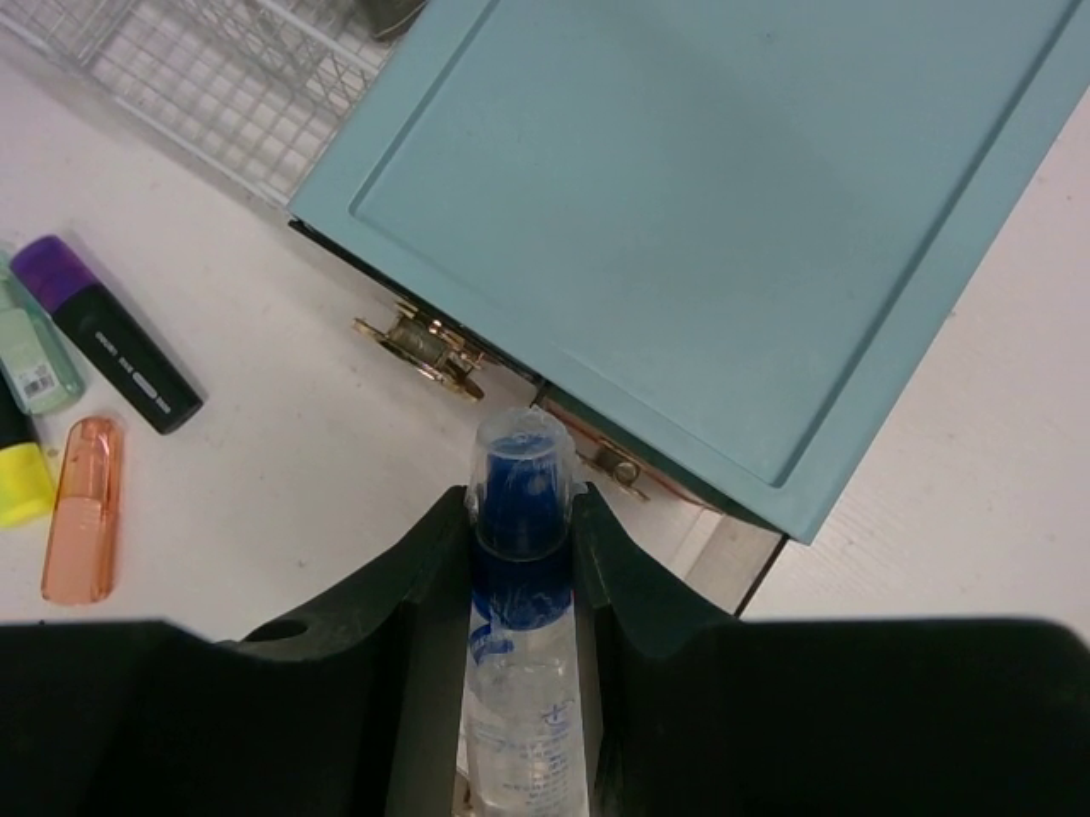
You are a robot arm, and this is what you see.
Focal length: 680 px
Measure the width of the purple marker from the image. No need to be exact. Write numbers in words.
three centimetres
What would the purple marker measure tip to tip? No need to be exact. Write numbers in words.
eleven centimetres
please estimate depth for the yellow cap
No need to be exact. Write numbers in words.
thirty centimetres
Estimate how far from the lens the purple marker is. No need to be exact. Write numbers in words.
thirty centimetres
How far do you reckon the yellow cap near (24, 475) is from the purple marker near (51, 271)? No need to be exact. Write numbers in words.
nine centimetres
